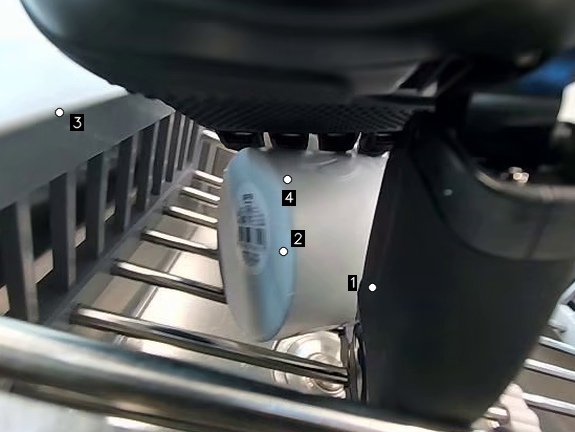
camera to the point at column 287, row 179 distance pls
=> Roughly 90mm
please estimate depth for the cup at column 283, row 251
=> Roughly 88mm
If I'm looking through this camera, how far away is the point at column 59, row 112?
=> Roughly 99mm
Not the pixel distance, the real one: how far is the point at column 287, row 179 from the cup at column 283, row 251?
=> Roughly 20mm
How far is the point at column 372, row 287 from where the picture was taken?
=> Roughly 62mm
